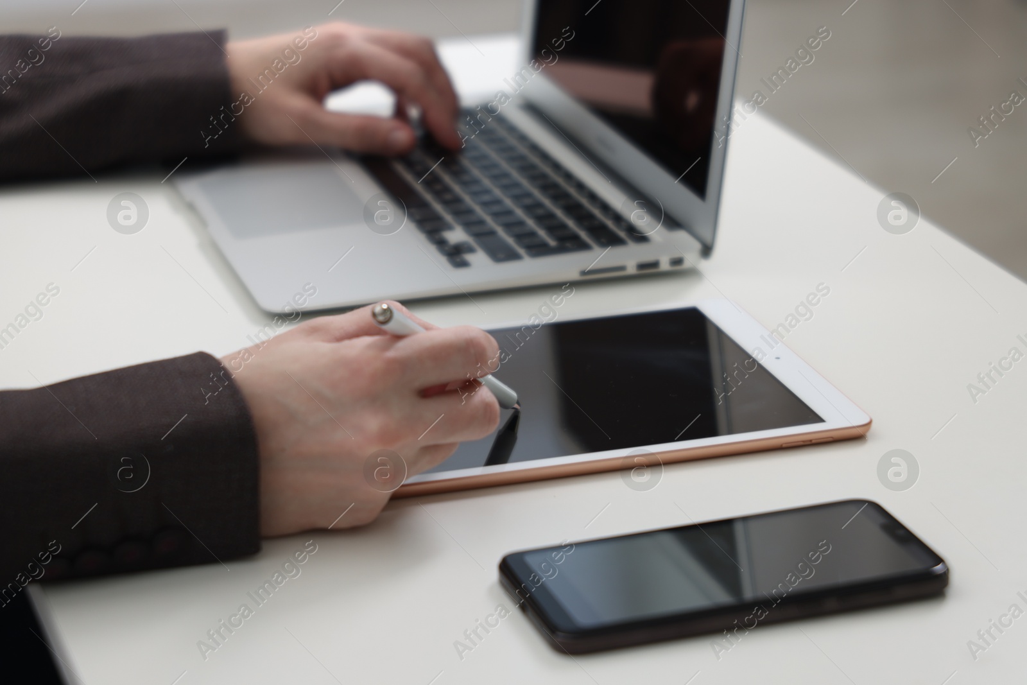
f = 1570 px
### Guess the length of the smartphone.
144 mm

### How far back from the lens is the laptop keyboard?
799 mm

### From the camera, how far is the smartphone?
534 mm

